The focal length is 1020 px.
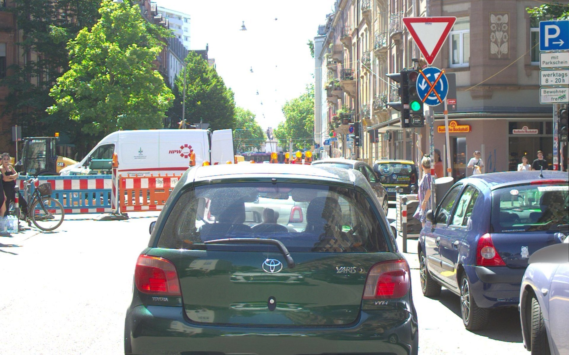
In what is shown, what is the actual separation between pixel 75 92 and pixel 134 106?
327 centimetres

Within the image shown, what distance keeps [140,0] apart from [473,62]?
16.1m

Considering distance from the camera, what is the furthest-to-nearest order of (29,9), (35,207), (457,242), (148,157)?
(29,9)
(148,157)
(35,207)
(457,242)

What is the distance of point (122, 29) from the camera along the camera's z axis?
52.1 meters

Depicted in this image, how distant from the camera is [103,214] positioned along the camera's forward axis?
27190mm

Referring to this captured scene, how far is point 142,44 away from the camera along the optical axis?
46855 mm

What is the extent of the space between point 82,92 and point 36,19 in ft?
20.5

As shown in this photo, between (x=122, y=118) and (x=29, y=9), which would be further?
(x=29, y=9)

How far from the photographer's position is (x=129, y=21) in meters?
46.0

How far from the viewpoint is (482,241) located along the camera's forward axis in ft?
30.5

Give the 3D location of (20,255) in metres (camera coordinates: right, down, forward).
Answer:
(-4.26, 1.32, 16.52)

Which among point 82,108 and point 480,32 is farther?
point 82,108

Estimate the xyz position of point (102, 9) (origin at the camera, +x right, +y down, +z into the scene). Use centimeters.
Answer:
(-909, -826, 5116)

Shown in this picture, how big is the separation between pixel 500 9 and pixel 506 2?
0.37 meters

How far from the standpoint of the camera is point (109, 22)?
2096 inches

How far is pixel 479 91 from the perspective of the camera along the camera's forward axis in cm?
4029

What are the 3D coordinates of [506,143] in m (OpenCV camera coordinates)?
(8.78, -1.17, 39.89)

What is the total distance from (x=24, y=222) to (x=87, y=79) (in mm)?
25262

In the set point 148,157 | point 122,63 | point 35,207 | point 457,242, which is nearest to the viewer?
point 457,242

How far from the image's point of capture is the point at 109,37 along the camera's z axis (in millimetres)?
45443

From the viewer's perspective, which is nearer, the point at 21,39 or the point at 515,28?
the point at 515,28

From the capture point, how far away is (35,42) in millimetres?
49494

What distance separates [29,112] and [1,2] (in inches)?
324
